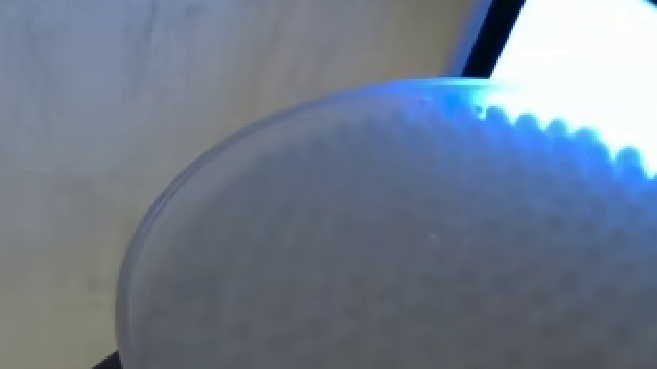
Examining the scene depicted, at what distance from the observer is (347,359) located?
0.075 m

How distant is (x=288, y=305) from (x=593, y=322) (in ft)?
0.113

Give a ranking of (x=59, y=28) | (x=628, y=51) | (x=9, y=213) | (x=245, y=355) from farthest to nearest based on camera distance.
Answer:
(x=9, y=213), (x=59, y=28), (x=628, y=51), (x=245, y=355)

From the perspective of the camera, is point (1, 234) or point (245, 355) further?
point (1, 234)

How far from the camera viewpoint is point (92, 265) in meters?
0.265

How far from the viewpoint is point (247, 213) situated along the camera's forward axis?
0.089 m

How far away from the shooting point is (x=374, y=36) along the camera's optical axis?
21.0 cm

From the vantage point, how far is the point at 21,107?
183 millimetres

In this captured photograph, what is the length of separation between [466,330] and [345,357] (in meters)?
0.013

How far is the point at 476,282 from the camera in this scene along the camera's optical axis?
78 mm

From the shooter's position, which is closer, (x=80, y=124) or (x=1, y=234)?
(x=80, y=124)

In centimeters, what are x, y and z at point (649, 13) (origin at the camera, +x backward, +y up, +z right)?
(-11.3, 3.1, 5.8)

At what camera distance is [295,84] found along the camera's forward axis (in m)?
0.216

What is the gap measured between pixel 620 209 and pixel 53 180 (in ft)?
0.575

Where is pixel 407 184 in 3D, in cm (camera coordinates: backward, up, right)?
(-8.9, 0.0, 1.1)

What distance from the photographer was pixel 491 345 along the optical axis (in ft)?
0.240

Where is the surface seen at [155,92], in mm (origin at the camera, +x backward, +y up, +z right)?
(-195, 26, -46)

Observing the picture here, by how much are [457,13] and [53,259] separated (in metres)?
0.161

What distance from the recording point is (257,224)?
0.289 feet

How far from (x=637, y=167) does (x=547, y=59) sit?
0.054 metres

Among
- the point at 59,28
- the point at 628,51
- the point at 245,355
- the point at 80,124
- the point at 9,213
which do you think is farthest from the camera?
the point at 9,213

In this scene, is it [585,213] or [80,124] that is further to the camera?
[80,124]
